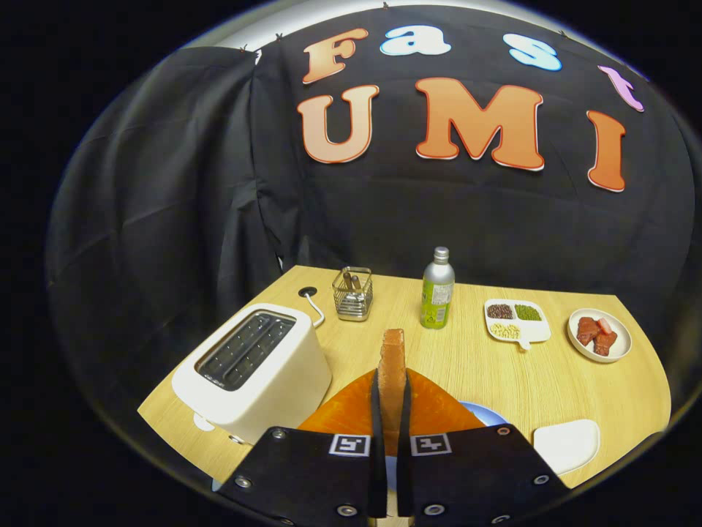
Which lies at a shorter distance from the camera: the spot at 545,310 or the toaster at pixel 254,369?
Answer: The toaster at pixel 254,369.
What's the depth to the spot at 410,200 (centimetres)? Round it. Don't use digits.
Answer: Sixty-eight centimetres.
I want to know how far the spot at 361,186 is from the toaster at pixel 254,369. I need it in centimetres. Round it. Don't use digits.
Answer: Sixty-nine centimetres.
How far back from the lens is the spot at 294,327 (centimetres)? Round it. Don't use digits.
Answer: Twenty-seven centimetres.
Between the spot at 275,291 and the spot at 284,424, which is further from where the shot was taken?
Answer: The spot at 275,291.
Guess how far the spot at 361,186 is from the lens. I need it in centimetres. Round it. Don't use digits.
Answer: Seventy-five centimetres.
